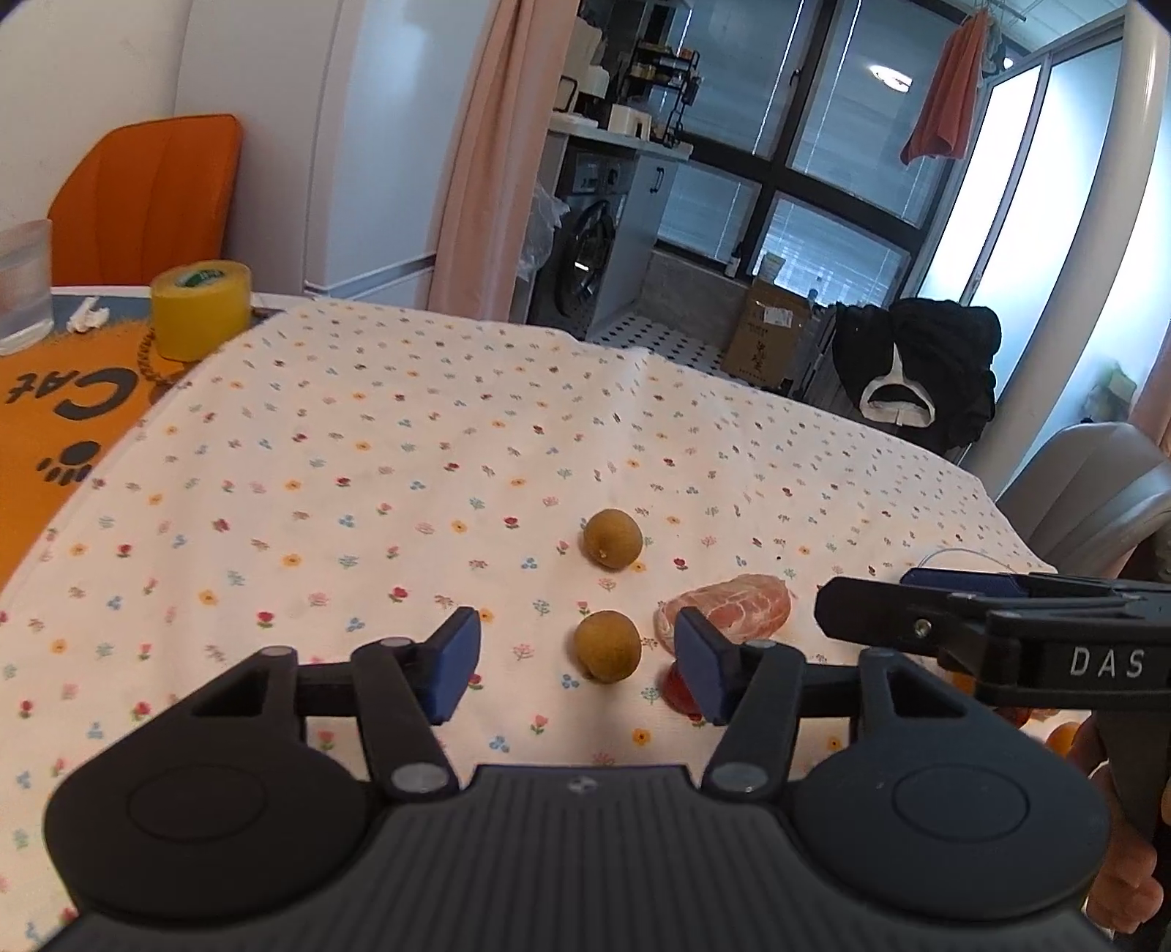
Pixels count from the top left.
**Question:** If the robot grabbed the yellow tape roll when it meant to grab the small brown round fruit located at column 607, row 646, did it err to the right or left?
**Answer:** left

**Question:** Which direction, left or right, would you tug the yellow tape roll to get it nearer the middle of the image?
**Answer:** right

